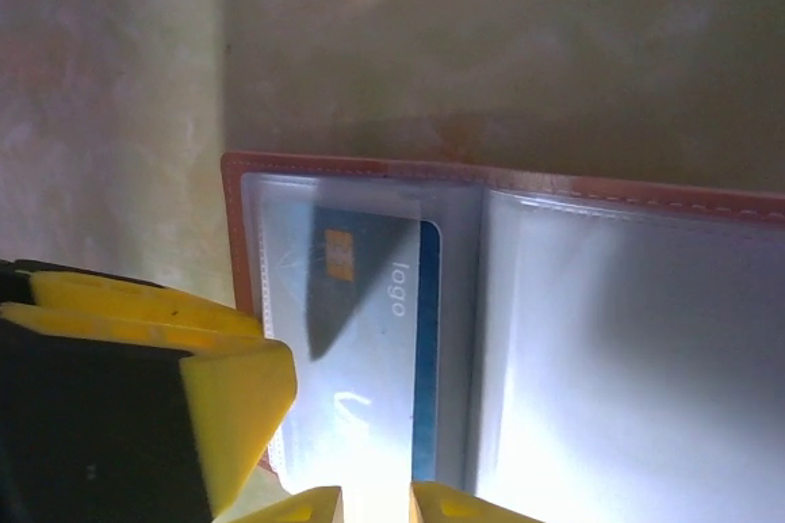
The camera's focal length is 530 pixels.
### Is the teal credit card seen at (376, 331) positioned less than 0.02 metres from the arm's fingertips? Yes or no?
no

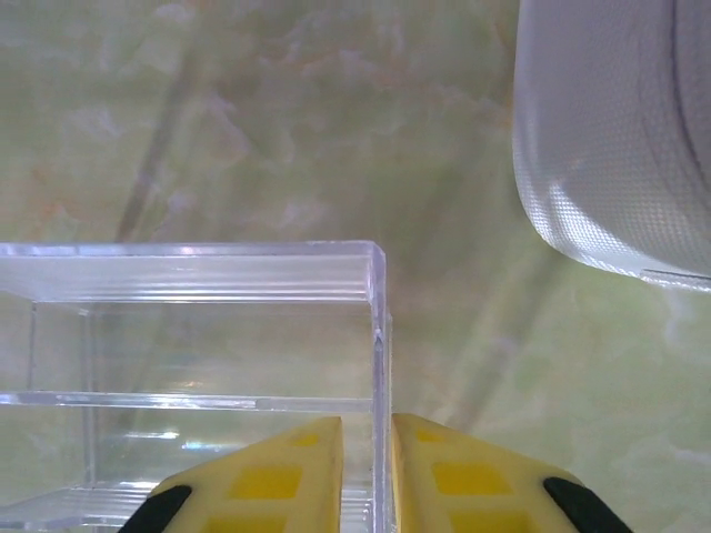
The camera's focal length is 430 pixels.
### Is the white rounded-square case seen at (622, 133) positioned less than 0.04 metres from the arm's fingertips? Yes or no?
no

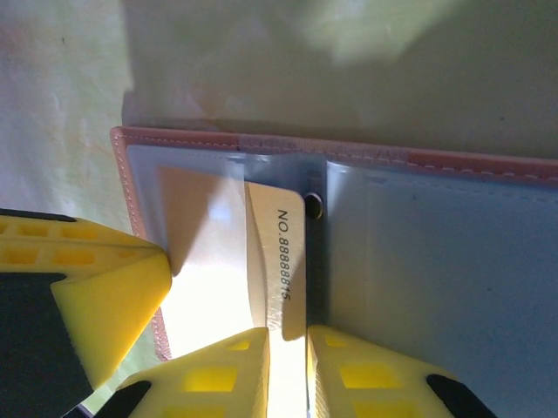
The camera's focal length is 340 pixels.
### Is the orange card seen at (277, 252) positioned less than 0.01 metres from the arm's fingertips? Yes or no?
no

